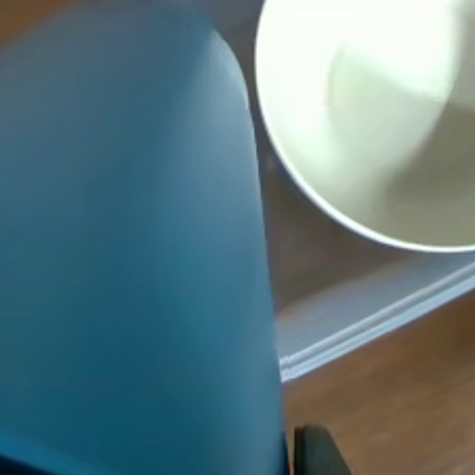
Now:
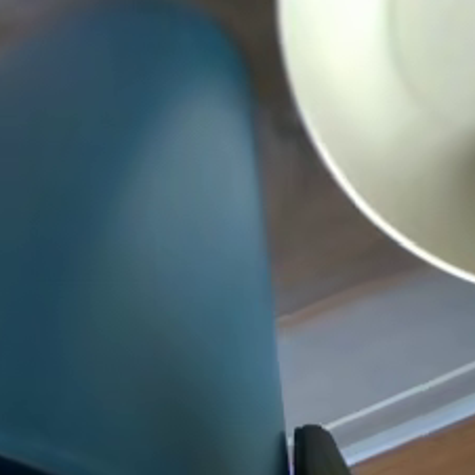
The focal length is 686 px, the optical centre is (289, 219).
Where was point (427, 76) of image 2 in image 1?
[356, 132]
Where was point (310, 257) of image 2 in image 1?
[280, 272]
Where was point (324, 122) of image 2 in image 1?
[286, 144]
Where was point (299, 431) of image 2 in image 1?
on the gripper
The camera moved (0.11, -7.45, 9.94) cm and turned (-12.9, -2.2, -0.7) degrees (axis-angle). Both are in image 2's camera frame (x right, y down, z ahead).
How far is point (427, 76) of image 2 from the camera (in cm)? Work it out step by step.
Match in image 1: (356, 132)
Lens distortion: small
Corrected for the turn = (356, 132) rotated by (12.9, 2.2, 0.7) degrees = (389, -32)
Shift in y = -32 - 76 = -108 px
Pixels from centre = -32 - 219 = -251 px
Depth = (focal length × move down - pixels from centre × move ahead) / shift = (686 × (-7.45) - (-251) × 9.94) / (-108) = (-5110.7 - (-2494.94)) / (-108) = -2615.76 / (-108) = 24.2 cm
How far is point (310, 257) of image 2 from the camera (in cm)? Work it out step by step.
Match in image 1: (280, 272)
Lens distortion: small
Corrected for the turn = (280, 272) rotated by (12.9, 2.2, 0.7) degrees = (307, 117)
Shift in y = 117 - 257 = -140 px
Pixels from centre = 117 - 219 = -102 px
Depth = (focal length × move down - pixels from centre × move ahead) / shift = (686 × (-7.45) - (-102) × 9.94) / (-140) = (-5110.7 - (-1013.88)) / (-140) = -4096.82 / (-140) = 29.3 cm
